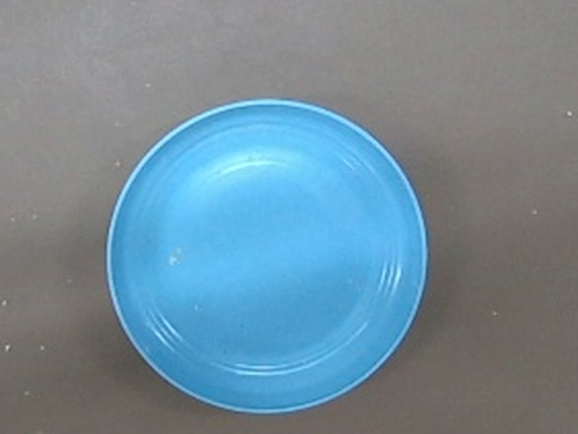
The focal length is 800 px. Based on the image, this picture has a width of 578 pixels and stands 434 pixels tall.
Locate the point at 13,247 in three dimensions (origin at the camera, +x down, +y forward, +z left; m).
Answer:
(0.020, 0.503, 0.179)

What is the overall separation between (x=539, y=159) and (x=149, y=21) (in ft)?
0.875

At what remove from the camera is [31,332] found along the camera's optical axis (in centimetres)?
51.3

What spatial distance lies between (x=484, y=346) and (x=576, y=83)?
181 mm

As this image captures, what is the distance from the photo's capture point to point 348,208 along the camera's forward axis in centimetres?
51.4

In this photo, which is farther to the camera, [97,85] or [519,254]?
[519,254]

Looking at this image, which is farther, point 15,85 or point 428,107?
point 428,107

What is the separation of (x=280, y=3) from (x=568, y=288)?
0.874 feet

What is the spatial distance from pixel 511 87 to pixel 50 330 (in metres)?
0.337

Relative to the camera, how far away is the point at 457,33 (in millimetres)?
517

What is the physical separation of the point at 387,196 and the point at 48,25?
23.9 cm

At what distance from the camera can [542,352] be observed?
55.6cm

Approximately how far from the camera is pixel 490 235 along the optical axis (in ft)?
1.770

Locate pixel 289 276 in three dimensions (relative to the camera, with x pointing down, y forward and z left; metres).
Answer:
(0.038, 0.519, 0.001)

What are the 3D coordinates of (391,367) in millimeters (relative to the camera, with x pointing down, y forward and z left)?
(99, 545, -67)

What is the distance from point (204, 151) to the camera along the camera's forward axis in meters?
0.494

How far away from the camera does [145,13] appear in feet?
1.609

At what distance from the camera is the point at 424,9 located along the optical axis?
0.511 meters

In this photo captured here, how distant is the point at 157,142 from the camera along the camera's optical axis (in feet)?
1.652

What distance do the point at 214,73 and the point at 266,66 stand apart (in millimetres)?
33
